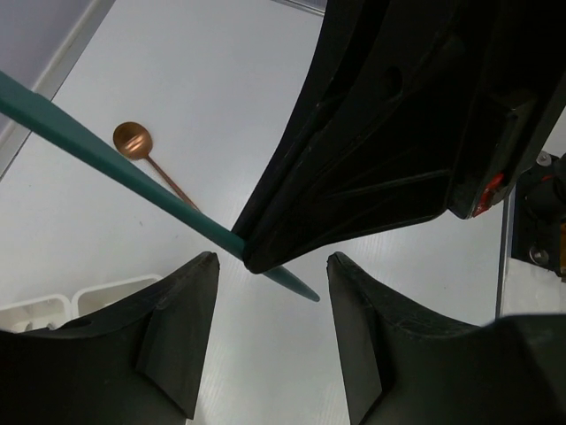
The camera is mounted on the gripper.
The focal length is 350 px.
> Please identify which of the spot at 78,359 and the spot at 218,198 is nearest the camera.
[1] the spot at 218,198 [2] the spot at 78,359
[2] the spot at 78,359
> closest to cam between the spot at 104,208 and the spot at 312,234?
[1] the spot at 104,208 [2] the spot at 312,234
[2] the spot at 312,234
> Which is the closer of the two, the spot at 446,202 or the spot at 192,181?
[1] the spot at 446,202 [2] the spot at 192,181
[1] the spot at 446,202
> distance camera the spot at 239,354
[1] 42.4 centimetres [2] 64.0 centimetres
[1] 42.4 centimetres
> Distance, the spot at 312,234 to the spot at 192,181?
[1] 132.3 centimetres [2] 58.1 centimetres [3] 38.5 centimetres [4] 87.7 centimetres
[3] 38.5 centimetres
